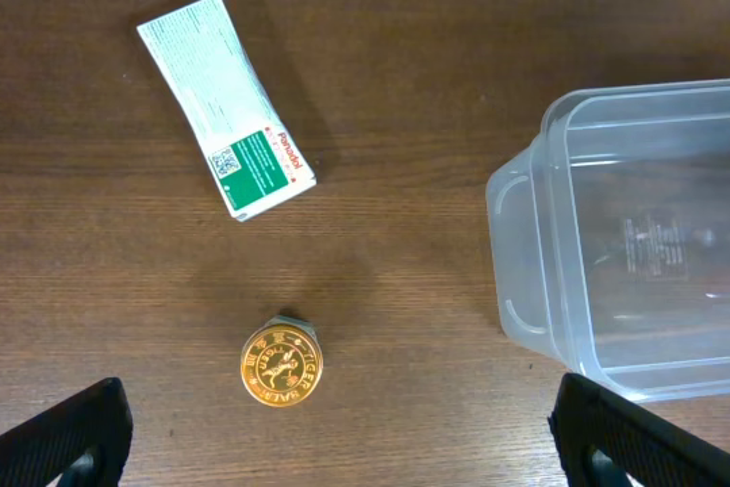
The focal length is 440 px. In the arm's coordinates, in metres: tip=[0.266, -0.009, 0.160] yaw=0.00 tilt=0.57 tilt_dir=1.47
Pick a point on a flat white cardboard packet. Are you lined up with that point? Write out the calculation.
Flat white cardboard packet: at (226, 108)
Where the gripper would land: (325, 333)
Gap right in the picture: about -0.058 m
Gap up in the picture: about 0.124 m
Picture right, in the arm's axes = (cos(yaw), sin(yaw)) = (cos(0.00), sin(0.00)) = (1.000, 0.000)
Picture up, in the arm's axes = (-sin(yaw), cos(yaw)) = (0.000, 1.000)
Move = gap right * picture right + gap up * picture up = -0.058 * (1.000, 0.000) + 0.124 * (0.000, 1.000) = (-0.058, 0.124) m
Goal = tip + move = (0.266, -0.009) + (-0.058, 0.124) = (0.208, 0.115) m
Length of the move = sqrt((-0.058)^2 + 0.124^2) = 0.137 m
Lined up (within 0.02 m)? 0.137 >= 0.02, so no
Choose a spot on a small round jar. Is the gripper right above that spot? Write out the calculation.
Small round jar: at (280, 368)
Where the gripper would land: (325, 333)
Gap right in the picture: about -0.022 m
Gap up in the picture: about -0.012 m
Picture right, in the arm's axes = (cos(yaw), sin(yaw)) = (cos(0.00), sin(0.00)) = (1.000, 0.000)
Picture up, in the arm's axes = (-sin(yaw), cos(yaw)) = (0.000, 1.000)
Move = gap right * picture right + gap up * picture up = -0.022 * (1.000, 0.000) + (-0.012) * (0.000, 1.000) = (-0.022, -0.012) m
Goal = tip + move = (0.266, -0.009) + (-0.022, -0.012) = (0.244, -0.021) m
Length of the move = sqrt((-0.022)^2 + (-0.012)^2) = 0.025 m
Lined up (within 0.02 m)? 0.025 >= 0.02, so no
